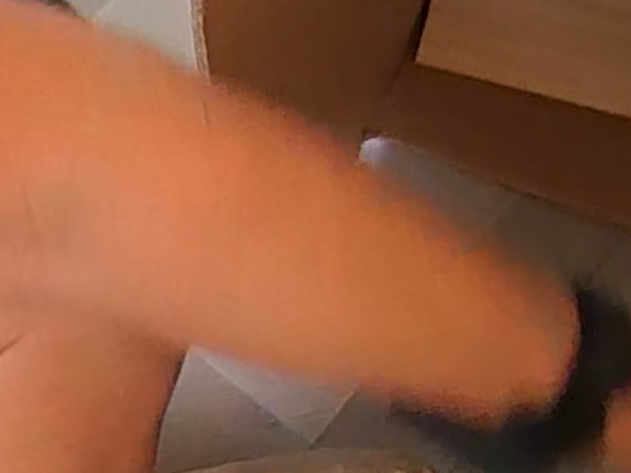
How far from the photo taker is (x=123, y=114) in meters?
0.216

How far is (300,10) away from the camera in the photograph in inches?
21.45

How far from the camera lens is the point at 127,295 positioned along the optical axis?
0.790ft

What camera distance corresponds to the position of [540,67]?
1.967 feet

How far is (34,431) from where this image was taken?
313 millimetres

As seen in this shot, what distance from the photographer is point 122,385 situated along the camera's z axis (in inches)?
13.04

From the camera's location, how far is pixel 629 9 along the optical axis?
577 millimetres

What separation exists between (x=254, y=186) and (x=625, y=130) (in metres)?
0.425

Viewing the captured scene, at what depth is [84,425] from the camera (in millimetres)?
323

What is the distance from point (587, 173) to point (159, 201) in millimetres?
402

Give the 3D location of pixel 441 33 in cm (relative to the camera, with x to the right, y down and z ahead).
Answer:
(8.5, -13.3, 60.2)

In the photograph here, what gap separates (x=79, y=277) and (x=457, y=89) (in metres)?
0.412

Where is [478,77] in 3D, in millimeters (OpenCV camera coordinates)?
(110, -105, 606)

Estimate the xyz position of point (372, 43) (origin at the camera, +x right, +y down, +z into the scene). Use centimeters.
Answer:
(3.7, -12.2, 58.2)

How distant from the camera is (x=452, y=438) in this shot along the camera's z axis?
1.085ft
